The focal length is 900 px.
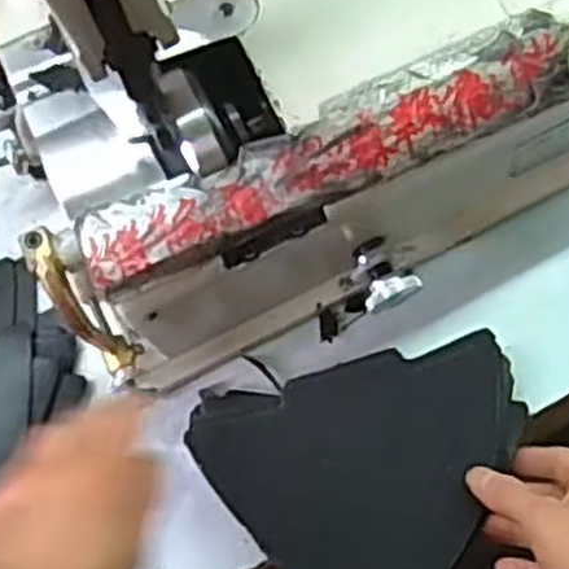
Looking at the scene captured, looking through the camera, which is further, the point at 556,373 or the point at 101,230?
the point at 556,373

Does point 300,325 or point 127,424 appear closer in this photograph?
point 127,424

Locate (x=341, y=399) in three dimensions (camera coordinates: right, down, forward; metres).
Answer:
(0.034, 0.068, 0.539)

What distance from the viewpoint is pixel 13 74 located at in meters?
0.492

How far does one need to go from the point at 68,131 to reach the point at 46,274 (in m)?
0.075

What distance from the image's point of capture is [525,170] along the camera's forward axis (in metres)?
0.547

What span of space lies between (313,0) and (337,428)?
246 mm

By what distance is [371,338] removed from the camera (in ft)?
1.879

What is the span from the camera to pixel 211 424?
0.540 meters

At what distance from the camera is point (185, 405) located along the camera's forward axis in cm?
57.1

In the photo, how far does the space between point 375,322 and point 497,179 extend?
0.119m

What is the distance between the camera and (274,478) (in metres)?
0.540

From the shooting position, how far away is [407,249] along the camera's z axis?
0.562 m

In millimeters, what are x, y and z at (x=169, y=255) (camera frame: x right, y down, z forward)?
(-57, -15, 461)

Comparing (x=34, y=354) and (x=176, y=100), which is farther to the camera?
(x=34, y=354)

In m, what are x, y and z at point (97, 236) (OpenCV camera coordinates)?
(-0.093, -0.024, 0.464)

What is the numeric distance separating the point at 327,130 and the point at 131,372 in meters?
0.194

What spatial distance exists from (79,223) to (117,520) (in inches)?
5.69

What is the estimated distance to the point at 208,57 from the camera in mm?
488

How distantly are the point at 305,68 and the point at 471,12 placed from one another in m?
0.094

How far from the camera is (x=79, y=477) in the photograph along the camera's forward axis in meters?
0.423
